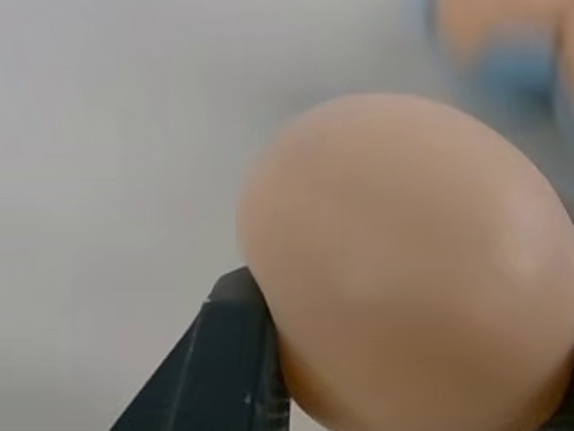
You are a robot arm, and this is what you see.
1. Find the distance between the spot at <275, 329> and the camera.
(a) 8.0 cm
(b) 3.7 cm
(a) 8.0 cm
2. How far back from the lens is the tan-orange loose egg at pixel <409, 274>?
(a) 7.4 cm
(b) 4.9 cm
(a) 7.4 cm
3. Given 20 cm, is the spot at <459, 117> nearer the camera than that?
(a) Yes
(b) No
(a) Yes
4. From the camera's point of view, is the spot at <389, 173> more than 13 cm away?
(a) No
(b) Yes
(a) No
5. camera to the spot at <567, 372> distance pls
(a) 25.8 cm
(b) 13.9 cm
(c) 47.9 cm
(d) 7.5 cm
(d) 7.5 cm
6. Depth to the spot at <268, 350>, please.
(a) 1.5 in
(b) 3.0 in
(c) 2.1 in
(b) 3.0 in
